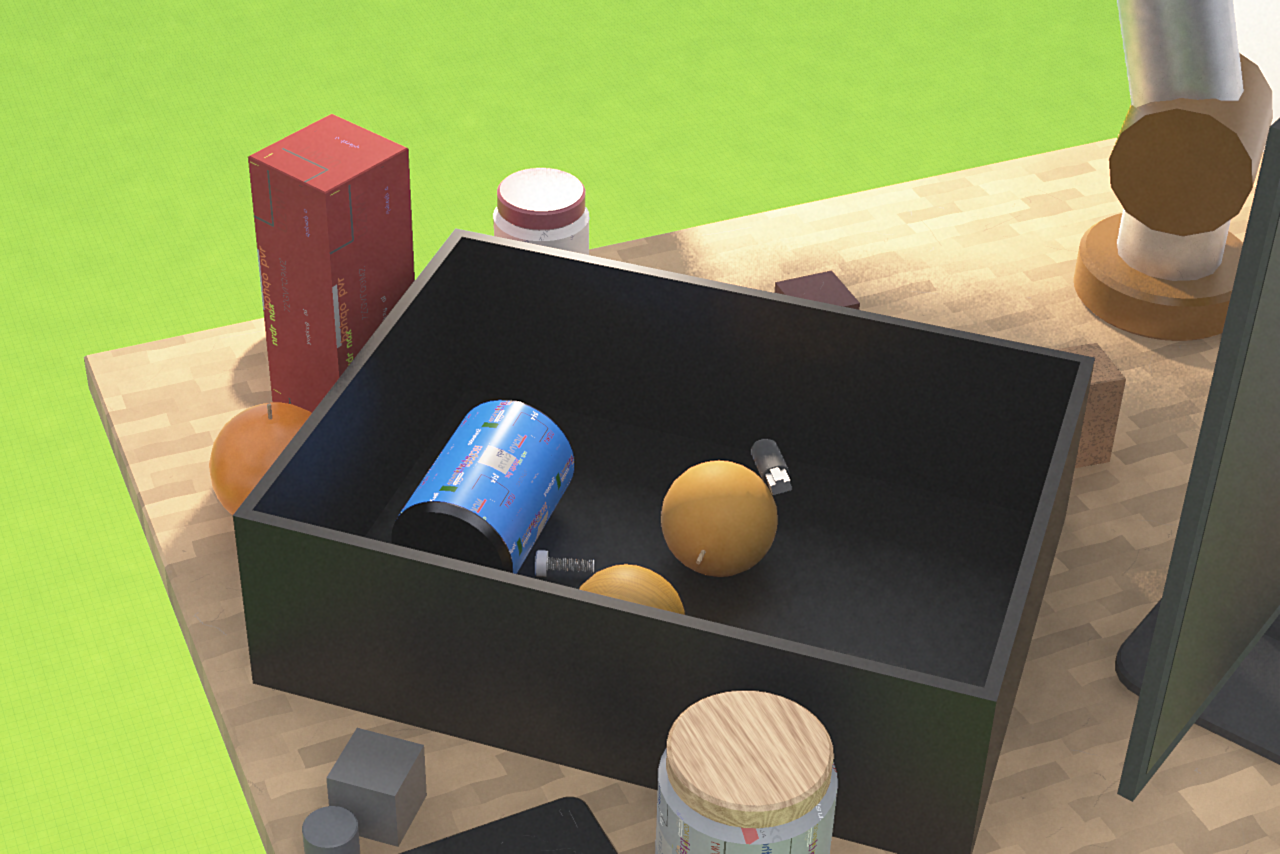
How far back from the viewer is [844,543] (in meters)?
1.275

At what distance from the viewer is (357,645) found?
3.696 feet

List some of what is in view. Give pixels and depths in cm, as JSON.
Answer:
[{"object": "jar", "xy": [746, 779], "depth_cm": 97.2}, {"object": "cube", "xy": [379, 784], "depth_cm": 106.4}]

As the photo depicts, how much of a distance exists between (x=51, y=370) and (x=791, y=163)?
116.6 centimetres

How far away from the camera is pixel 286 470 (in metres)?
1.136

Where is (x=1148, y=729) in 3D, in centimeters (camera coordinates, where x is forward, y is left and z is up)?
(94.6, -22.6, -13.5)

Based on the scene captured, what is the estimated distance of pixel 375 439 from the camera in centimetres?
125.2

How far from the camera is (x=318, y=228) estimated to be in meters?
1.240

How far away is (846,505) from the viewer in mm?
1304

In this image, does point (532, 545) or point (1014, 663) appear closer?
point (1014, 663)

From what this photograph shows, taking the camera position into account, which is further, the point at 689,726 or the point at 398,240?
the point at 398,240

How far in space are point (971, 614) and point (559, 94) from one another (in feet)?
7.643

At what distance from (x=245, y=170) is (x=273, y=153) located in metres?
2.023

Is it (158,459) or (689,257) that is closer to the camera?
(158,459)

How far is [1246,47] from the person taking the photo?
1662mm

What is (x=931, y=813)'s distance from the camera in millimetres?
1060

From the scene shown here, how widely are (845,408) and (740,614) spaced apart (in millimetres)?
158

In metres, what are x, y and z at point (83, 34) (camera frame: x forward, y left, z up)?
(3.571, 0.934, 0.659)
